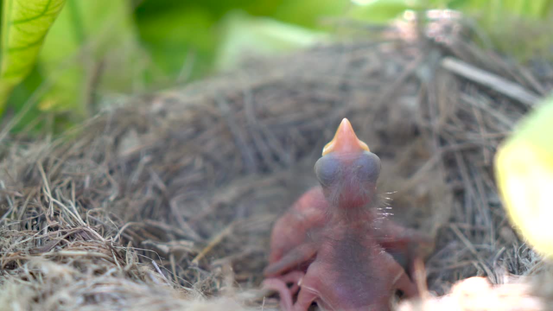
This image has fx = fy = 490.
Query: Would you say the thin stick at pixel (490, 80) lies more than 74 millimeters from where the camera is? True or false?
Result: True.
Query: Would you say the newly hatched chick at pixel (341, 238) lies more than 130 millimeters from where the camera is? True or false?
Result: False.
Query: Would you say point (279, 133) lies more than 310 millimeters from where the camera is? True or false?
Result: False.
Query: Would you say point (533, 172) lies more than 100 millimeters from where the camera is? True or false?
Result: False.
